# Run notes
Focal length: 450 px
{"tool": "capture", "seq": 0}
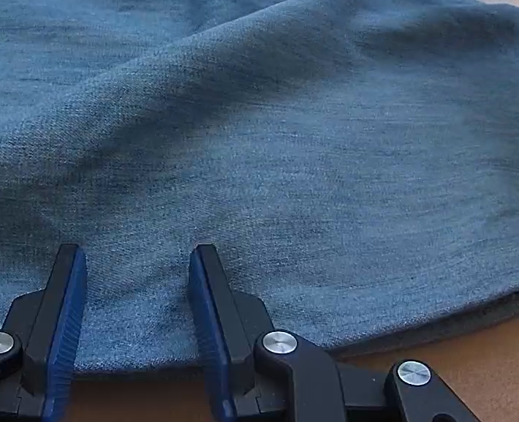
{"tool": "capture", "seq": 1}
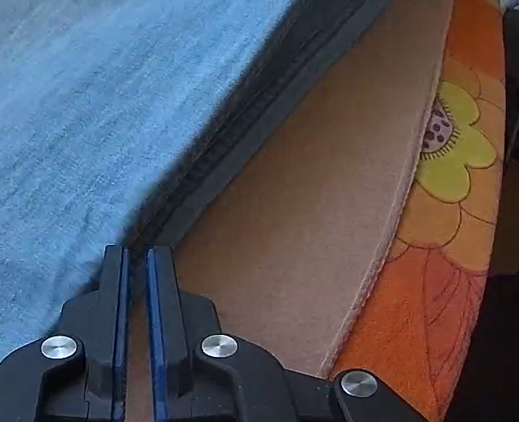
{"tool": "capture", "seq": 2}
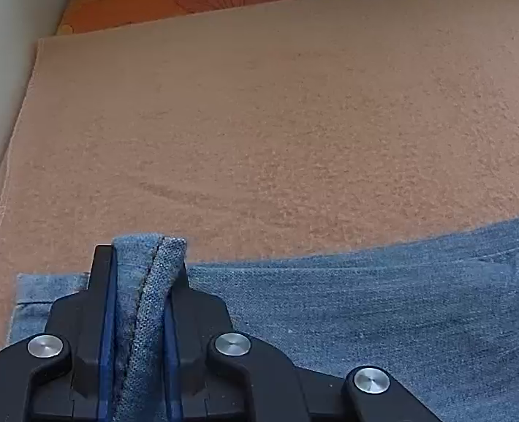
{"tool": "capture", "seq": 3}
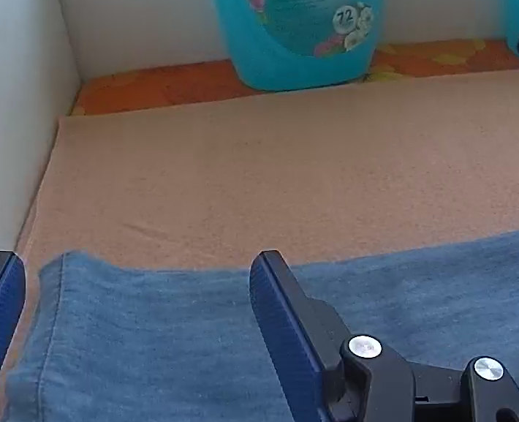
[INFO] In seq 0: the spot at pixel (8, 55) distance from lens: 17 centimeters.
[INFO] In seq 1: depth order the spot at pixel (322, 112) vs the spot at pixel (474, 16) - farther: The spot at pixel (474, 16).
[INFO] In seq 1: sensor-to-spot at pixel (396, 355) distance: 15 centimeters.
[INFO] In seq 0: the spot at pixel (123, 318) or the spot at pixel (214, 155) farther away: The spot at pixel (214, 155).
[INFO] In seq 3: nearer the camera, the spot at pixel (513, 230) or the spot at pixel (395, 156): The spot at pixel (513, 230).
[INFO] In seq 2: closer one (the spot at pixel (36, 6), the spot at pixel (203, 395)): The spot at pixel (203, 395).
